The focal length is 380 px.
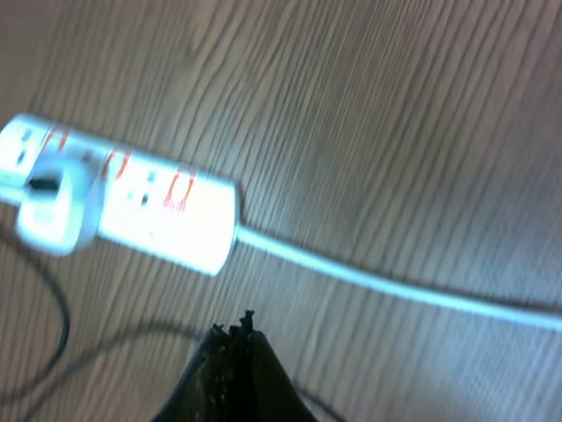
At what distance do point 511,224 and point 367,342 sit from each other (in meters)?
0.133

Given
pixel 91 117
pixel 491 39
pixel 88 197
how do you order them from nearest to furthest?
pixel 88 197
pixel 491 39
pixel 91 117

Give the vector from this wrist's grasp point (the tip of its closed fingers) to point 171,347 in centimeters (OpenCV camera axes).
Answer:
(-8.1, 7.9, 21.4)

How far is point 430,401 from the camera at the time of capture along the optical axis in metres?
0.300

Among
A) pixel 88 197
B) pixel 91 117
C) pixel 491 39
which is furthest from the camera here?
pixel 91 117

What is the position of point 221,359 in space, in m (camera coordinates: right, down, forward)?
(-0.012, 0.029, 0.073)

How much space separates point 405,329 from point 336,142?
0.149 m

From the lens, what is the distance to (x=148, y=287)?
0.304 m

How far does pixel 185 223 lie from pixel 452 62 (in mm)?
218

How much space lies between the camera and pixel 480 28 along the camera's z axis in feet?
0.892

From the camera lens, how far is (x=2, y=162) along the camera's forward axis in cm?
27.3

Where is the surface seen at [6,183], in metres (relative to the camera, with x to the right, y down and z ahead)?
(-0.215, -0.022, 0.276)

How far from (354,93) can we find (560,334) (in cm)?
22.6

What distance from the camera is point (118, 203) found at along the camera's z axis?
0.888 ft

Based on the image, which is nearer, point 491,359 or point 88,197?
point 88,197

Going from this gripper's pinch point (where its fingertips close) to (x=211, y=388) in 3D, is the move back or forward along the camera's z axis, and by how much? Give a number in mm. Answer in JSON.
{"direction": "back", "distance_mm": 32}

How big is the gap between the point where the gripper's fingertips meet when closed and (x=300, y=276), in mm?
203

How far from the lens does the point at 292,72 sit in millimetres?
282

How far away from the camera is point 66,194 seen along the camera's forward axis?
0.789ft

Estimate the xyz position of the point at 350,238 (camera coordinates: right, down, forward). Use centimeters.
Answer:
(5.1, 2.0, 29.1)

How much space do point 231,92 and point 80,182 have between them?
12.7cm

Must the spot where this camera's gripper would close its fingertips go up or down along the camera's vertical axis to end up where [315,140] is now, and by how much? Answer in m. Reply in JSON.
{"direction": "up", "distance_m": 0.087}

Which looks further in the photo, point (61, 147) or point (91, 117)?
point (91, 117)

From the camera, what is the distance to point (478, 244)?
0.938 feet

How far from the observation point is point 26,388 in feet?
1.053

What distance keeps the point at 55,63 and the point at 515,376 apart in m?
0.428
